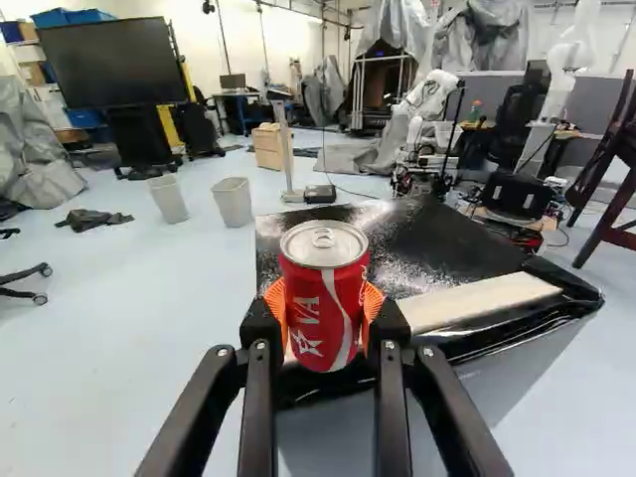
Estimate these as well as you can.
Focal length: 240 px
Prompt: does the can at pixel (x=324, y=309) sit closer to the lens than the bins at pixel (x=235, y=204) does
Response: Yes

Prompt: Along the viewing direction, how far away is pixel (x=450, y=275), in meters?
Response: 0.379 meters

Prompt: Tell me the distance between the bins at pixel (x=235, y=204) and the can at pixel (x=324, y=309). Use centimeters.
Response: 213.7 centimeters

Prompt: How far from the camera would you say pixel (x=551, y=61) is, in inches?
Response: 48.3 inches

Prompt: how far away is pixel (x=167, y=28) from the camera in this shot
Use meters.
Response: 2.622 meters

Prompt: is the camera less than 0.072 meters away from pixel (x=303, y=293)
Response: No

